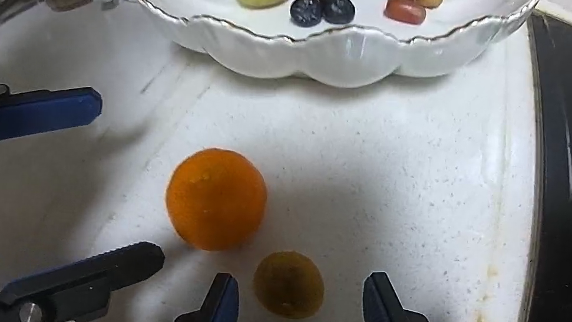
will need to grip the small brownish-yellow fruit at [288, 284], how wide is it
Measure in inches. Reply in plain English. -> The width of the small brownish-yellow fruit at [288, 284] is 1.1 inches.
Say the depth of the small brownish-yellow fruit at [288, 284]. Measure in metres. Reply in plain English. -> The small brownish-yellow fruit at [288, 284] has a depth from the camera of 0.132 metres.
